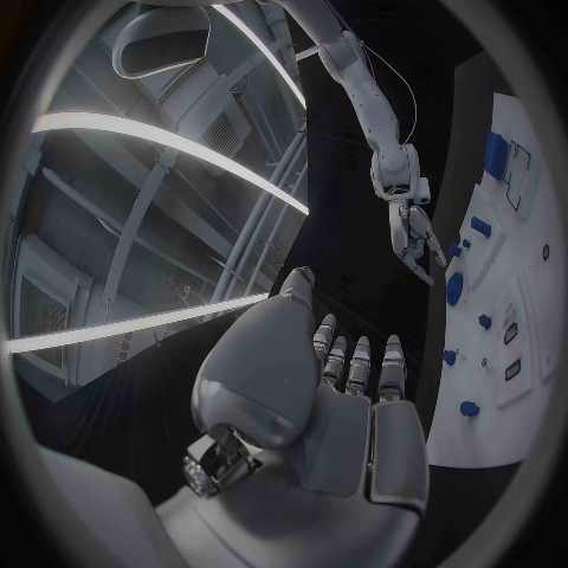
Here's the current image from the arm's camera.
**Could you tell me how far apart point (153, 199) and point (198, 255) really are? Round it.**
92 cm

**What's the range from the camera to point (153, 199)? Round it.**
137 cm

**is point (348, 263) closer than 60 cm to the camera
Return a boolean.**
False

